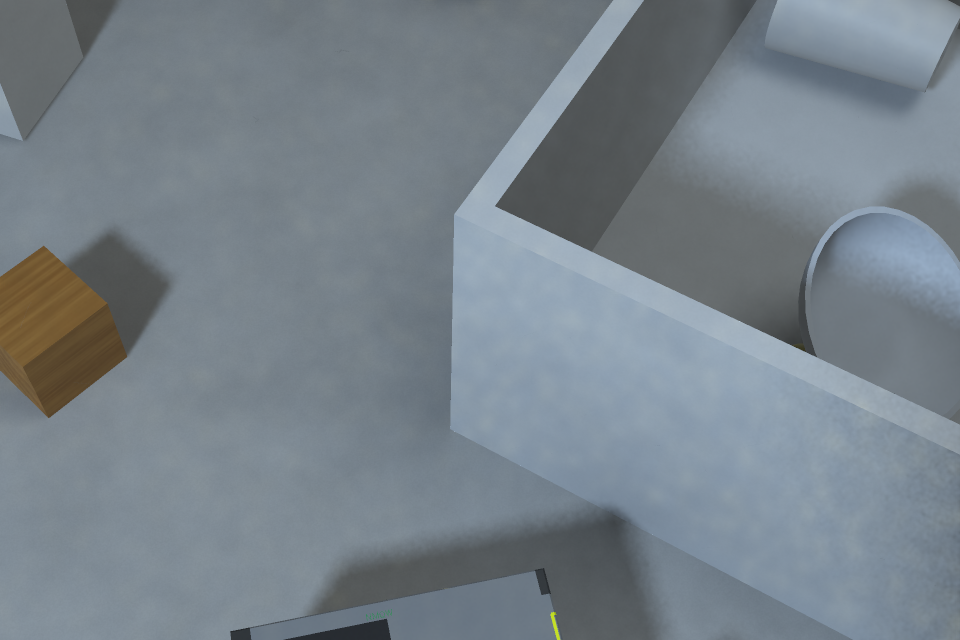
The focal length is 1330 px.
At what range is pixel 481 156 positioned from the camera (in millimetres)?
735

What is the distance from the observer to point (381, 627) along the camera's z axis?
0.507m

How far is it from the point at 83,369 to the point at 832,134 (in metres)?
0.425

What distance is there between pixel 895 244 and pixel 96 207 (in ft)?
1.348

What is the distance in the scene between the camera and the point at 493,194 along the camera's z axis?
50.5 centimetres

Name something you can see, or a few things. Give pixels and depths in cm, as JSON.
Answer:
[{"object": "bowl", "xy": [886, 306], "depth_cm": 63.6}]

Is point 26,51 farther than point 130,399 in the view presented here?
Yes

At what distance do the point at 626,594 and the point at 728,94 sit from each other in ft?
1.022

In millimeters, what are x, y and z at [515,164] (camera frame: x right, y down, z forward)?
(14, -60, 513)

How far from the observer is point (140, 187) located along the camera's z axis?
2.352ft

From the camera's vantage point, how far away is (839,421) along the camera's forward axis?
471 millimetres

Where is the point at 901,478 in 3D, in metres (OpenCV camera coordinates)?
(0.152, 0.057, 0.477)

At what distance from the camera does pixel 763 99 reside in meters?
0.761

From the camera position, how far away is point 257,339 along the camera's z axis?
66.6 centimetres

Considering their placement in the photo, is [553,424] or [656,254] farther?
[656,254]

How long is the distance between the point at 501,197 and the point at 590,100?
8.1cm

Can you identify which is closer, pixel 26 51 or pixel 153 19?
pixel 26 51

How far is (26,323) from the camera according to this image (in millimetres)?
611
